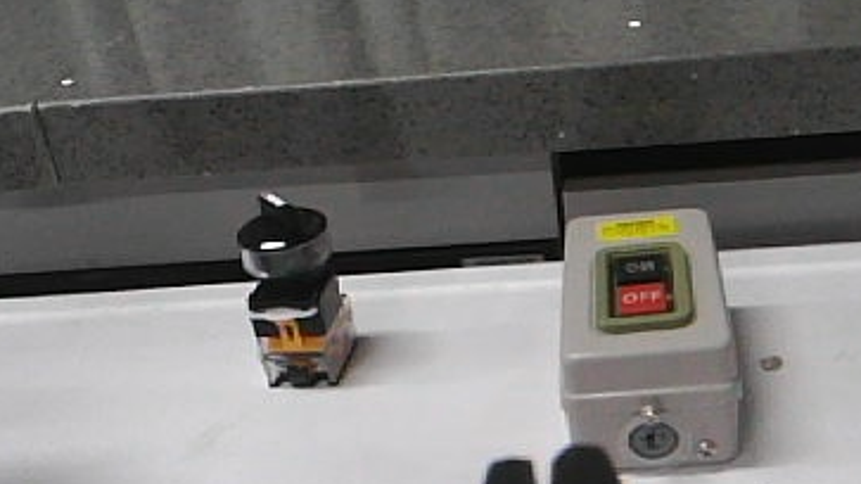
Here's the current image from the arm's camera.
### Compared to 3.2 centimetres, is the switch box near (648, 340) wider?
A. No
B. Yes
B. Yes

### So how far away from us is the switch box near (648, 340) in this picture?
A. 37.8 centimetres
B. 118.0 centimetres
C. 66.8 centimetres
A. 37.8 centimetres

